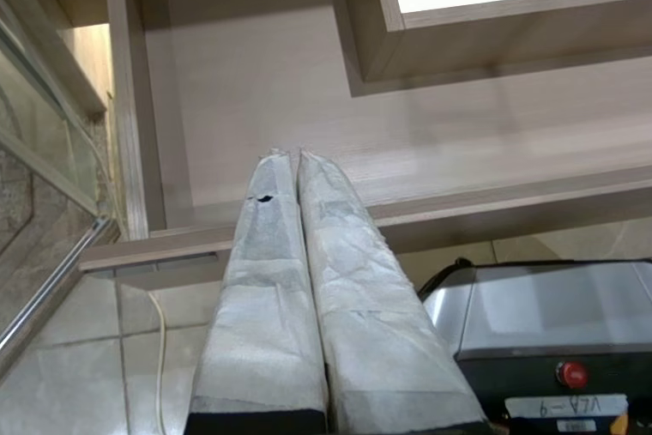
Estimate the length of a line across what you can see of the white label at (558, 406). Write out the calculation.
True size: about 12.8 cm
Edges: (506, 408), (627, 404)
Apparent size = sqrt((627 - 506)^2 + (408 - 404)^2) = 121 px
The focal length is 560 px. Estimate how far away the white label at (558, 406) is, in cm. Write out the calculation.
Distance = focal length * true size / apparent size = 560 * 12.8 / 121 = 59.2 cm
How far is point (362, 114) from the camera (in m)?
0.640
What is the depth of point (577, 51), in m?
0.642
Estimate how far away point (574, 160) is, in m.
0.626
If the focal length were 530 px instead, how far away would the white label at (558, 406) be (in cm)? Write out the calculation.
Distance = focal length * true size / apparent size = 530 * 12.8 / 121 = 56.1 cm
